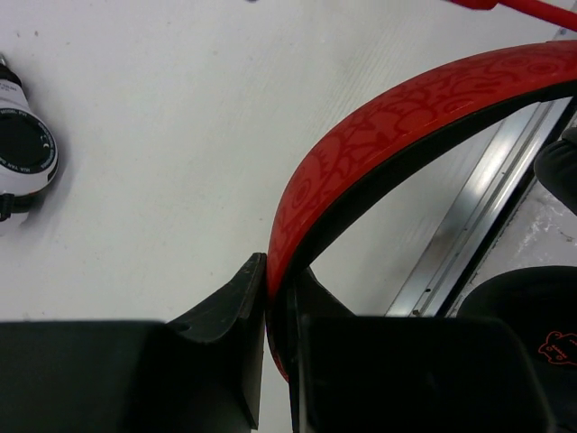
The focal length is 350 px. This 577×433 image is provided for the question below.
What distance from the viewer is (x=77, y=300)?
39.3 cm

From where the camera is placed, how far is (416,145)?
84mm

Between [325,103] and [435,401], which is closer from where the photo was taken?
[435,401]

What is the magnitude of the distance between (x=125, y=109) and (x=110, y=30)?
89 millimetres

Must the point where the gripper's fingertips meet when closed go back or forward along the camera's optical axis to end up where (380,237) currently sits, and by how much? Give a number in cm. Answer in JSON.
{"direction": "forward", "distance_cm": 16.6}

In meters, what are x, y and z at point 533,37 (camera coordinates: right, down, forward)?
(0.197, -0.149, 0.284)

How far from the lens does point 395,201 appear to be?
0.312m

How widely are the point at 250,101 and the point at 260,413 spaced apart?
306 millimetres

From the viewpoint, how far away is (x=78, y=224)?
39.0 centimetres

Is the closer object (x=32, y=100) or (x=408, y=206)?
(x=408, y=206)

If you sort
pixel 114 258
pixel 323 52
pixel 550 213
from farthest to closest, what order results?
pixel 114 258 → pixel 323 52 → pixel 550 213

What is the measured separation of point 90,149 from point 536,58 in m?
0.413

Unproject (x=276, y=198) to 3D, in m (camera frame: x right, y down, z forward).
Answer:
(-0.014, -0.022, 0.336)

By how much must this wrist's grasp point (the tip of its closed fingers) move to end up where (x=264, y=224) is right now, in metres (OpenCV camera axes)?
(-0.019, -0.013, 0.190)

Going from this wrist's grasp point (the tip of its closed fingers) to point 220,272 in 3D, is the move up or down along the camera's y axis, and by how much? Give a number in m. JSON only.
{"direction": "down", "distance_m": 0.035}

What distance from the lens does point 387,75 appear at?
311 mm

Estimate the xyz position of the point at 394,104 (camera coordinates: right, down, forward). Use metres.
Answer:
(0.028, -0.031, 0.094)

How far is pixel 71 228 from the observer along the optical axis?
1.289ft

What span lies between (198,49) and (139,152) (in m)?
0.122

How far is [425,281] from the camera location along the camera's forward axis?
1.008 ft

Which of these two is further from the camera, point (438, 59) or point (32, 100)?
point (32, 100)

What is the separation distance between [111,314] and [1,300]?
0.156 m

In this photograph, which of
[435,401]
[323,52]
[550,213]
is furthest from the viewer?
[323,52]

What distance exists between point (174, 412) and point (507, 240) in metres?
0.309

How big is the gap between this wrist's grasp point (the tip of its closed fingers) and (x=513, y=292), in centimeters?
11.5

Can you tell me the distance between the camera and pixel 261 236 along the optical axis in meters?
0.341

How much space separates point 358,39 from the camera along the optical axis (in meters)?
0.316
